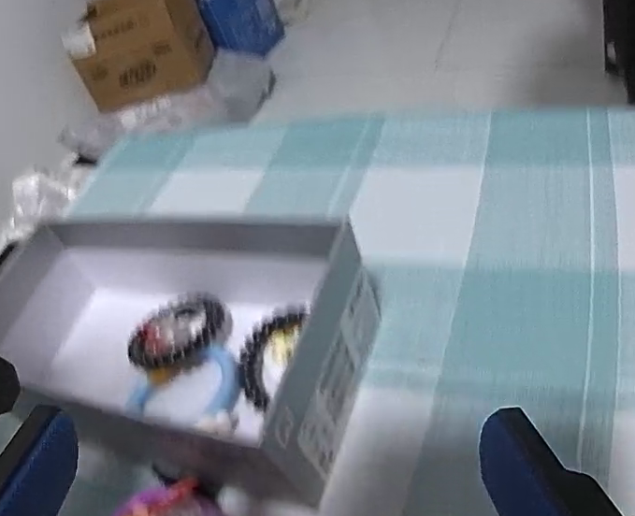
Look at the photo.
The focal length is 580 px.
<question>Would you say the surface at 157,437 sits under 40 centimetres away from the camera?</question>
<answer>yes</answer>
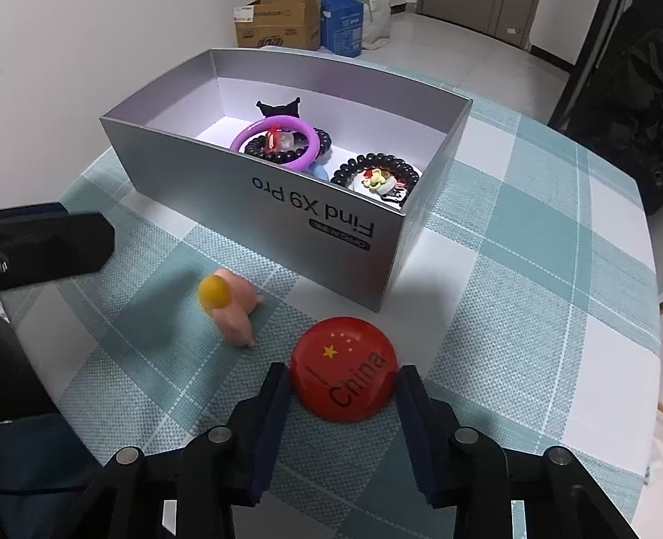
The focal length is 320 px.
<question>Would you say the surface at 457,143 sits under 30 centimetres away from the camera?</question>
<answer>yes</answer>
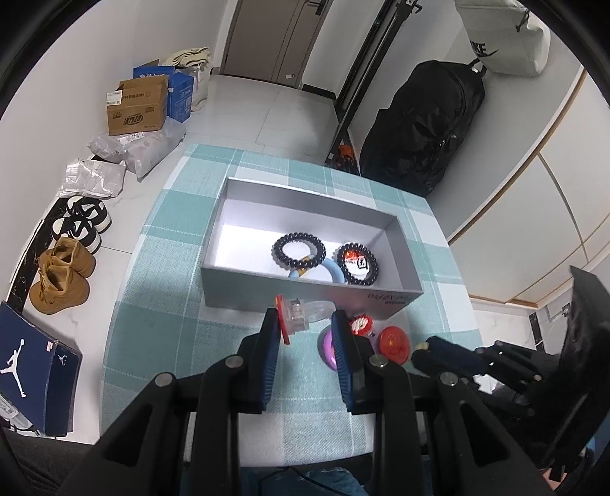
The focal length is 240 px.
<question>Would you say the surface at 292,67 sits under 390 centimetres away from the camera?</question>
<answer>yes</answer>
